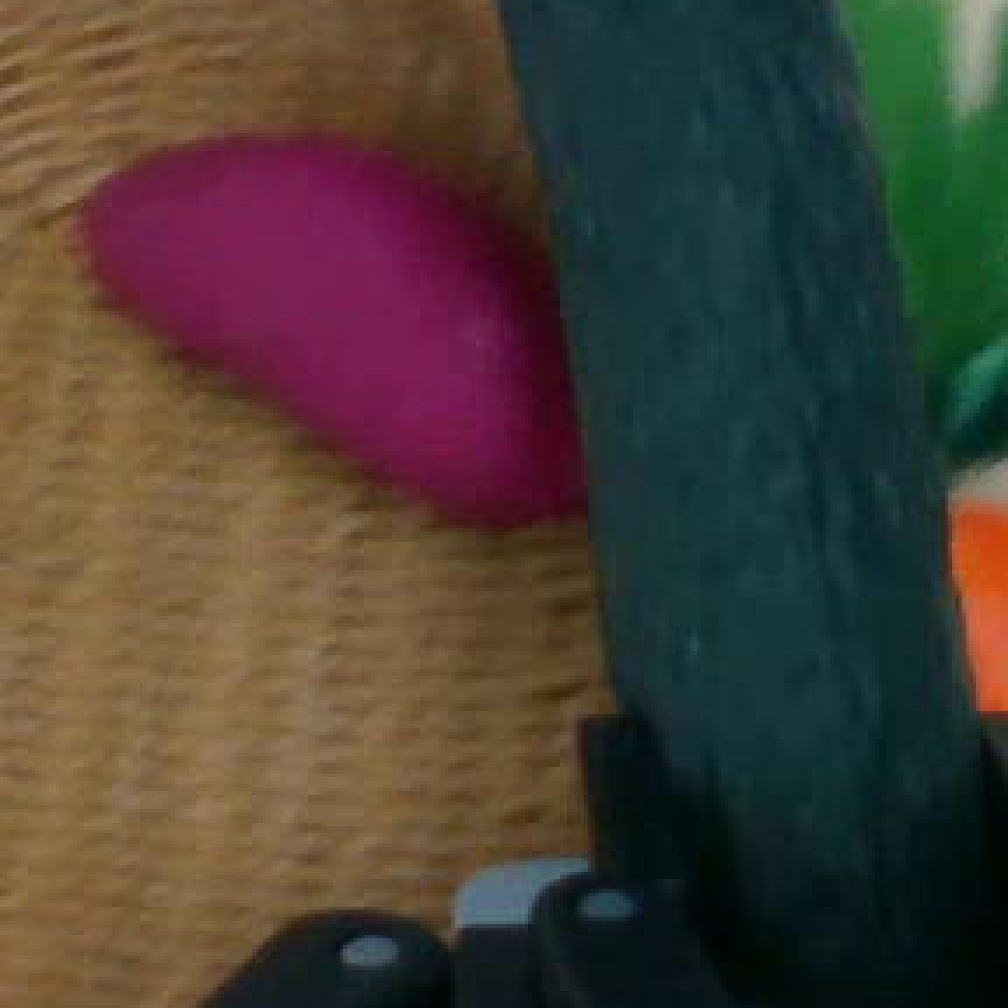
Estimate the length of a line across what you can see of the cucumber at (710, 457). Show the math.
Real span ≈ 2.9 cm
Edges: (588, 481), (925, 417)
Apparent span = √((925 - 588)² + (481 - 417)²) = 343 px
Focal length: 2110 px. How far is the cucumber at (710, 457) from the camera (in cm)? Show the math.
Distance from the camera = focal length · real span / apparent span = 2110 · 2.9 / 343 = 17.8 cm
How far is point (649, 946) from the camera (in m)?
0.137
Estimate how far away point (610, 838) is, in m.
0.167
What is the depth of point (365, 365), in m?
0.323
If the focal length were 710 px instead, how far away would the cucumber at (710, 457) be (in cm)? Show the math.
Distance from the camera = focal length · real span / apparent span = 710 · 2.9 / 343 = 6.0 cm
